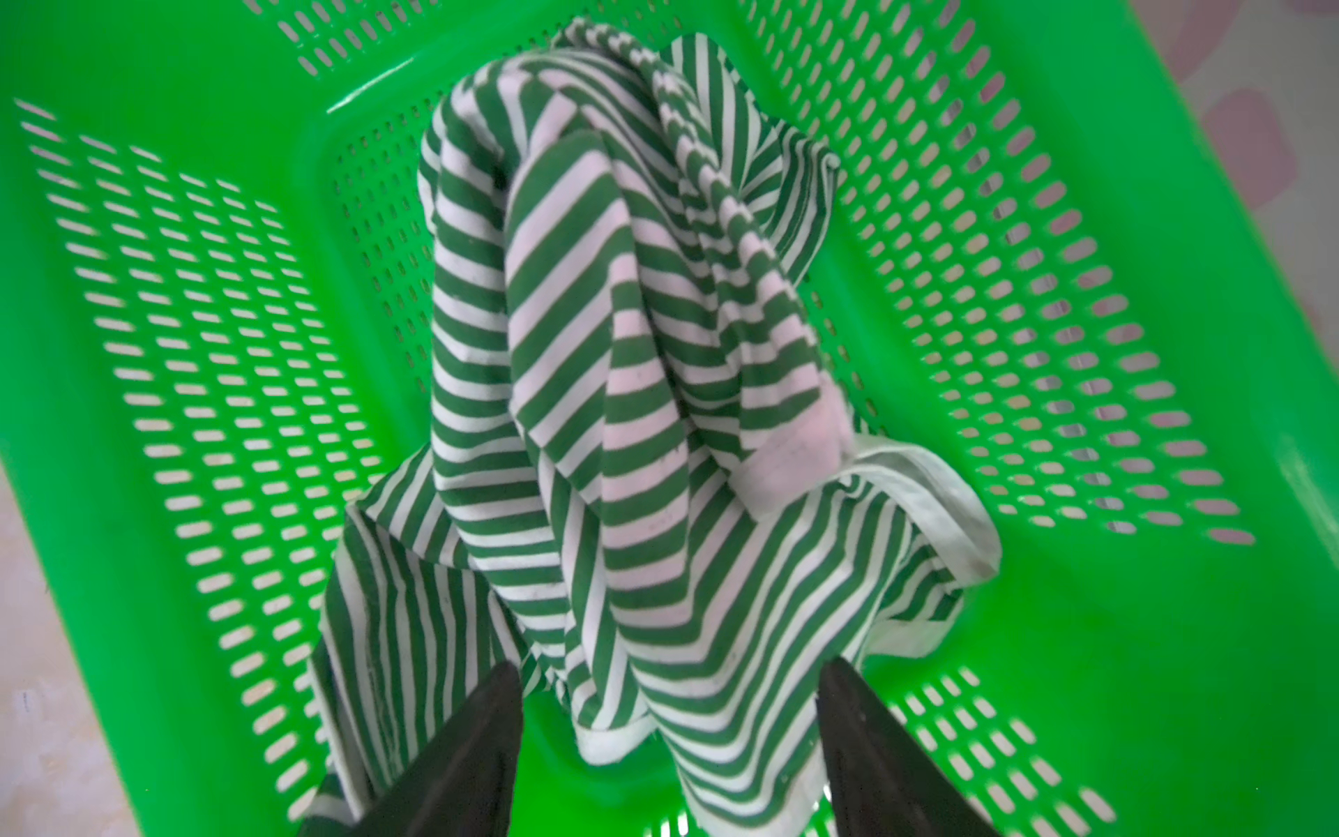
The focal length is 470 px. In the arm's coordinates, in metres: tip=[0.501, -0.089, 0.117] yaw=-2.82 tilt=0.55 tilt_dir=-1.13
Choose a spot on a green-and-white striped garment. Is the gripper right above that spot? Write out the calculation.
Green-and-white striped garment: pixel (616, 363)
Going straight down, the gripper lands at: (662, 668)
Gap right in the picture ≈ -0.008 m
Gap up in the picture ≈ 0.059 m
Picture right, in the arm's axes = (cos(yaw), sin(yaw)) = (cos(-2.82), sin(-2.82)) = (-0.949, -0.316)
Picture up, in the arm's axes = (-sin(yaw), cos(yaw)) = (0.316, -0.949)
Move = gap right × picture right + gap up × picture up = -0.008 × (-0.949, -0.316) + 0.059 × (0.316, -0.949) = (0.026, -0.053) m
New position = tip + move = (0.501, -0.089) + (0.026, -0.053) = (0.527, -0.142) m
Length of the move = √(0.026² + (-0.053)²) = 0.059 m
Lined up (within 0.02 m)? 0.059 ≥ 0.02, so no
